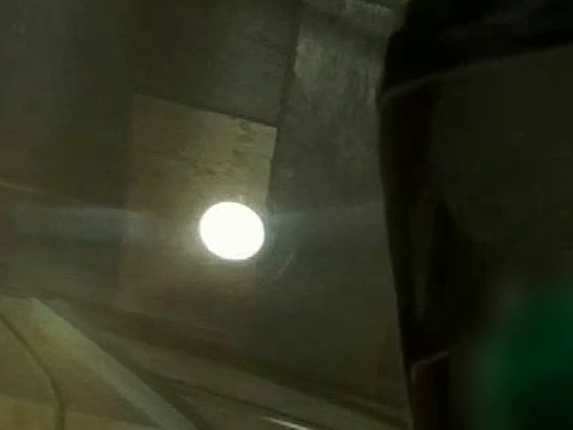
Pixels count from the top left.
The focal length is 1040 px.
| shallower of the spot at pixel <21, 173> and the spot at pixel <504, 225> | The spot at pixel <504, 225> |
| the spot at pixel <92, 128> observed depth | 34.2cm |
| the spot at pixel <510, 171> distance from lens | 17.1cm |
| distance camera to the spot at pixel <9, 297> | 37.9cm |
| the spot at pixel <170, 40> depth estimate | 32.4cm |
